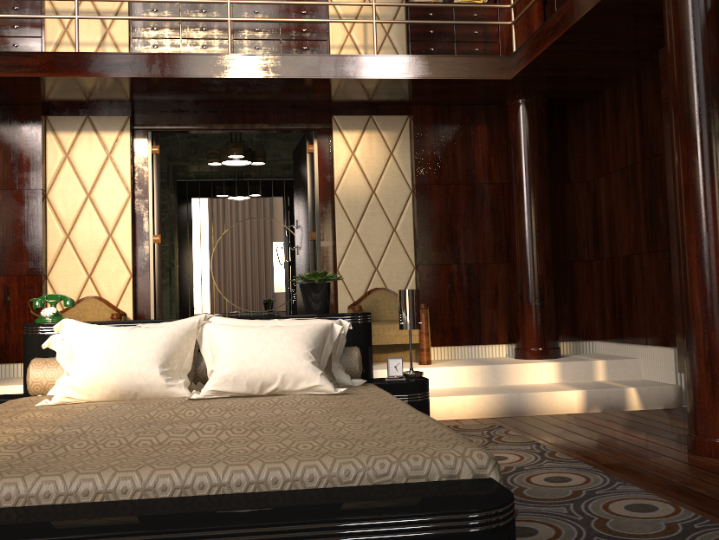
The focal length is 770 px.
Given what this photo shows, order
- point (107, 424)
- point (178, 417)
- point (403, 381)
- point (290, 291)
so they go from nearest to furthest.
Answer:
point (107, 424)
point (178, 417)
point (403, 381)
point (290, 291)

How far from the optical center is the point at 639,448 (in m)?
3.57

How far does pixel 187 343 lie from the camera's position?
2.79 meters

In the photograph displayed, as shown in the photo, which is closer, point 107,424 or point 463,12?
point 107,424

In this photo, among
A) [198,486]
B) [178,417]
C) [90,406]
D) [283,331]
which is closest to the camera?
[198,486]

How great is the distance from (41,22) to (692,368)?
16.2ft

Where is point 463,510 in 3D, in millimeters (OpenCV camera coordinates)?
(183, 420, 1358)

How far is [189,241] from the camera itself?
24.6ft

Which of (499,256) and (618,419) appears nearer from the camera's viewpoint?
(618,419)

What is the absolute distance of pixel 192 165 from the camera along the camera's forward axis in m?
7.40

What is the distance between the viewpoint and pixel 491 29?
609cm

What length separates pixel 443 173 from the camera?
5.82m

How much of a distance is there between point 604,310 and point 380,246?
5.65 feet

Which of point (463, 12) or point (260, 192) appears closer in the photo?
point (463, 12)

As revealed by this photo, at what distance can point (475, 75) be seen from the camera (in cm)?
521

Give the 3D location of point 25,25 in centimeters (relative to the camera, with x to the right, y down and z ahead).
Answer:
(-246, -180, 557)

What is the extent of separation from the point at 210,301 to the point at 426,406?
452 centimetres

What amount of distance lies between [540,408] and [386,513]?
352 centimetres

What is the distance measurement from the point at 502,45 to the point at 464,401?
300 cm

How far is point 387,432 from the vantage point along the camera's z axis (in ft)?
6.17

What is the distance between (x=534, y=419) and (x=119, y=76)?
3.33 meters

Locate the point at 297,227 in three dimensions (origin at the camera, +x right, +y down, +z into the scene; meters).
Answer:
(-0.53, -0.36, 6.50)

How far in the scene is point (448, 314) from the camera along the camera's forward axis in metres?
5.76
